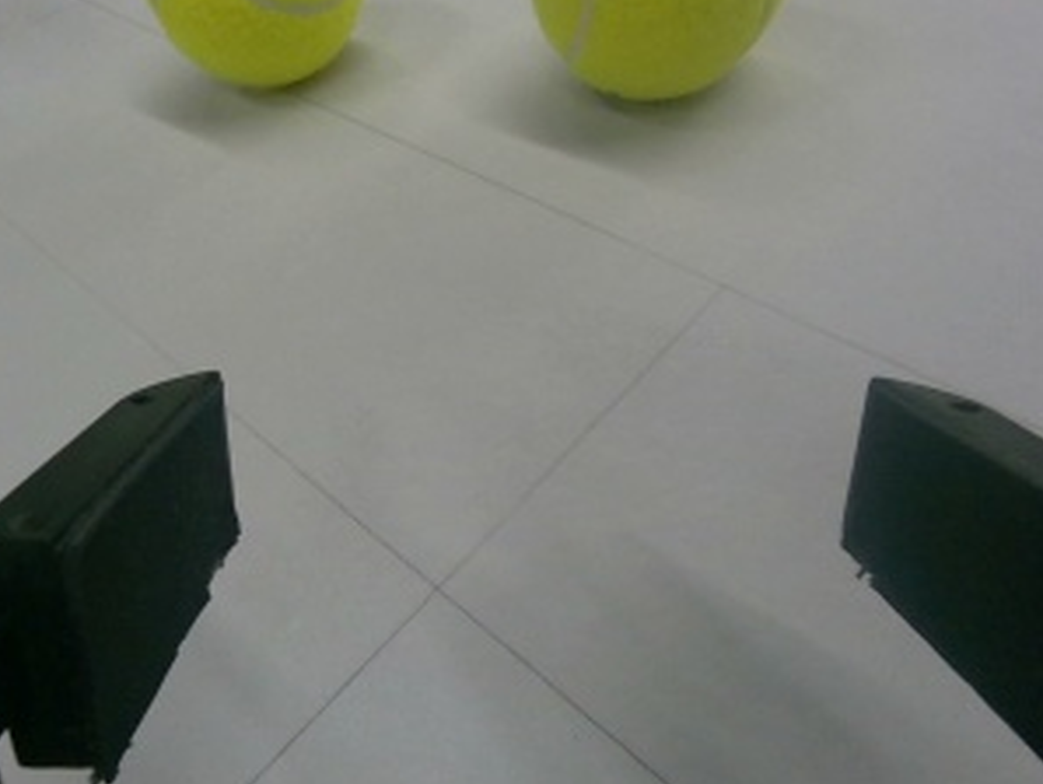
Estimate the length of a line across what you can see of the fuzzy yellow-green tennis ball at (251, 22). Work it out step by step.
Physical size ≈ 5.5 cm
Opposite edges: (162, 22), (351, 22)
Size in the image = 351 - 162 = 189 px
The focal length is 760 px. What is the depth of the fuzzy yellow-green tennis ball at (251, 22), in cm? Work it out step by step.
Depth = focal length * physical size / size in the image = 760 * 5.5 / 189 = 22.1 cm
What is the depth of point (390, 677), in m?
0.124
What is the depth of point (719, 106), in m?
0.215
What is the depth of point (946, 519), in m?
0.079
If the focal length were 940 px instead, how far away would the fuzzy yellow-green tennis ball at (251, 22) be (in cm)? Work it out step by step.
Depth = focal length * physical size / size in the image = 940 * 5.5 / 189 = 27.4 cm
